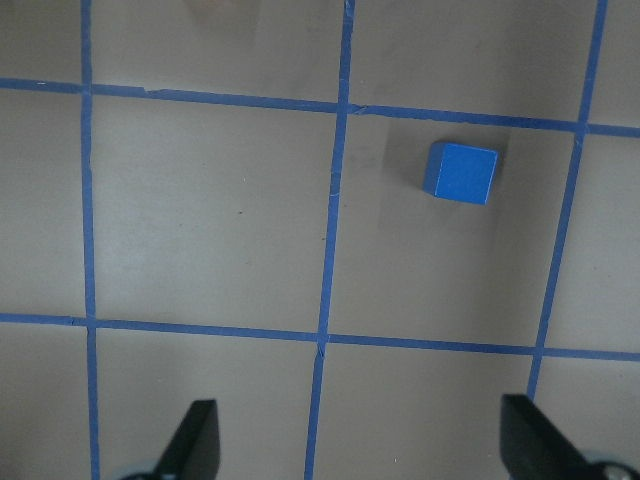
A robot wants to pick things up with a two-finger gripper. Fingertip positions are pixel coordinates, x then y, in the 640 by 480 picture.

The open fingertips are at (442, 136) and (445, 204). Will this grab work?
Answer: Yes

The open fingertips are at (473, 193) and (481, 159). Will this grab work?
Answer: No

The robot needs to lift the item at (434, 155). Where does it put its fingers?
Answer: [[408, 175], [498, 189]]

